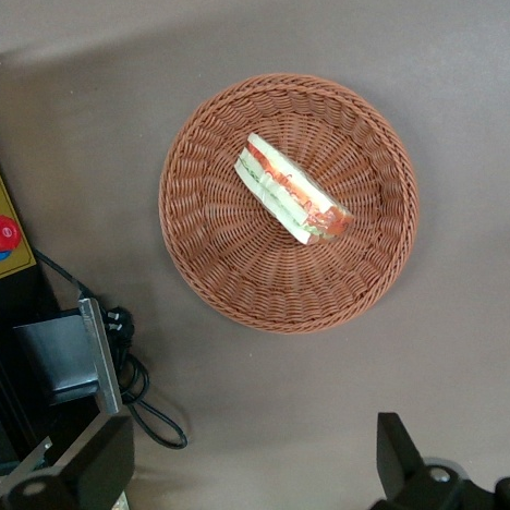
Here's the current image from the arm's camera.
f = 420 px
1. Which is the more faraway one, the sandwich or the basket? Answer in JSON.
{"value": "basket"}
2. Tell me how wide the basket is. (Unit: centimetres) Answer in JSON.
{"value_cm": 28.9}
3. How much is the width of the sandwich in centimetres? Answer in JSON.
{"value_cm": 5.4}
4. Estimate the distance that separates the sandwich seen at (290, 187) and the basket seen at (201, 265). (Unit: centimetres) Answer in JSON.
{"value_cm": 16.7}
